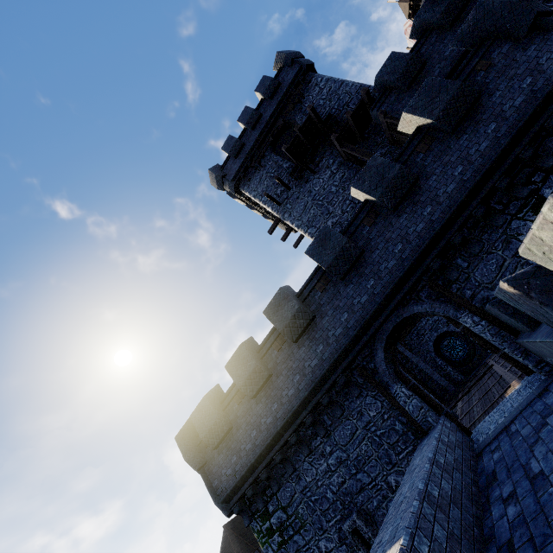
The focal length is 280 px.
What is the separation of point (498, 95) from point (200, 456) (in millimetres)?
17461

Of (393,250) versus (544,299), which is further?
(393,250)

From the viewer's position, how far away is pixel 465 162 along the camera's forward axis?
877 centimetres

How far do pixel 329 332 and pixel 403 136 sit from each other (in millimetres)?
10847

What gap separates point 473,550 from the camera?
149 inches

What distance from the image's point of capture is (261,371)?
11.0 metres

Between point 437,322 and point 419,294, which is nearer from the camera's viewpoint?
point 419,294

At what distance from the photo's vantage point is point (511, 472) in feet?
16.6

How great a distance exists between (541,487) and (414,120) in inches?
406

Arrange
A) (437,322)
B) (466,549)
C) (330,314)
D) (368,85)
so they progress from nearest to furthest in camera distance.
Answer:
(466,549) → (330,314) → (368,85) → (437,322)

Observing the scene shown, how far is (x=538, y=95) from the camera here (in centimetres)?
805

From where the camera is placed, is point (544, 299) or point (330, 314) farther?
point (330, 314)

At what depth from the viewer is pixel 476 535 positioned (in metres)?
4.16

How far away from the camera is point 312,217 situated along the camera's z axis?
57.6ft

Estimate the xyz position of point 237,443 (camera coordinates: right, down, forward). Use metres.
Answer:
(-1.63, 6.93, 11.45)

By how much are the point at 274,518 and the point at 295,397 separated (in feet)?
15.3

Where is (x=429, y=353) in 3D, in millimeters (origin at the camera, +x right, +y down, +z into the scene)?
(13356, 6734, 24078)

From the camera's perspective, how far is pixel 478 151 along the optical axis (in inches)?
340

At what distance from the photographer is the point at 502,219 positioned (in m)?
8.20

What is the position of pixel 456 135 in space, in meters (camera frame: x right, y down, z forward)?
(5.91, -4.63, 9.07)

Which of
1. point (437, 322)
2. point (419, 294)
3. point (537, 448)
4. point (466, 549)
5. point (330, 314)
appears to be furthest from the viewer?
point (437, 322)

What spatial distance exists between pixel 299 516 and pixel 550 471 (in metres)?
8.81

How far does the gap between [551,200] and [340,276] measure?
8.30 m
